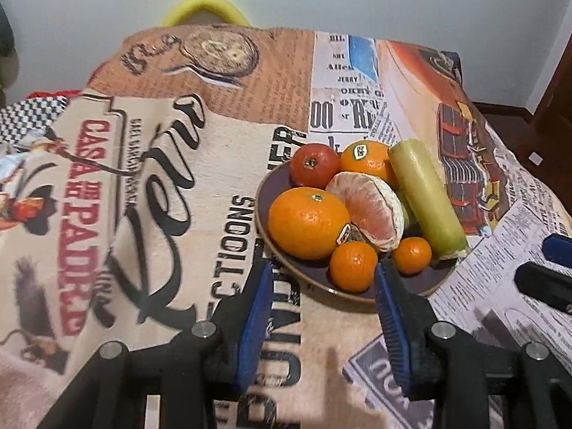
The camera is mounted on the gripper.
I'd like to know the width of the large orange located at (305, 219). Give it in millimeters.
55
Who's closer to the camera, the dark round plate or the large orange located at (305, 219)?
large orange
